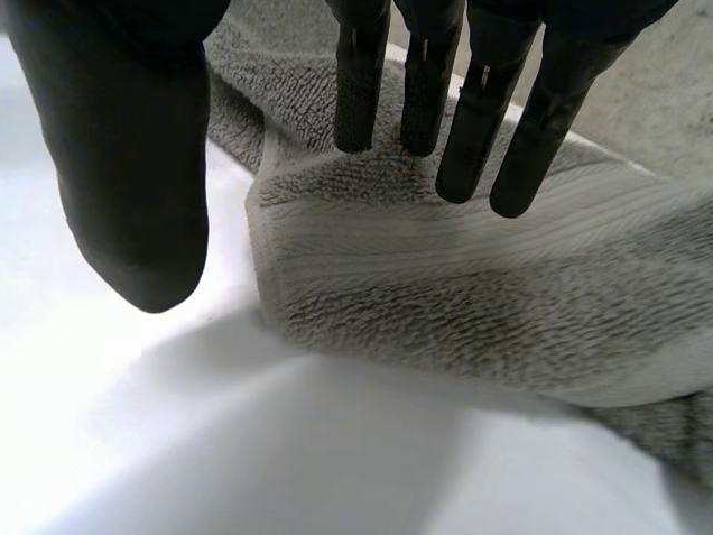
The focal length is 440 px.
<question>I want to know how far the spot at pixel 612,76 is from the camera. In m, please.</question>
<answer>Looks like 0.560 m.</answer>
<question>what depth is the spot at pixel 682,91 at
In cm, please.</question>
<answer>The depth is 52.1 cm.</answer>
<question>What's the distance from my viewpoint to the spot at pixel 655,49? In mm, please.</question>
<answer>Looks like 525 mm.</answer>
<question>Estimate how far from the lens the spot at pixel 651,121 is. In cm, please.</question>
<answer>The camera is 54.8 cm from the spot at pixel 651,121.</answer>
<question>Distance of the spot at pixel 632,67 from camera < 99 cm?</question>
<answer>yes</answer>
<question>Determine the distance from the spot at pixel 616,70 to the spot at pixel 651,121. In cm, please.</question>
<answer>approx 7.9 cm</answer>
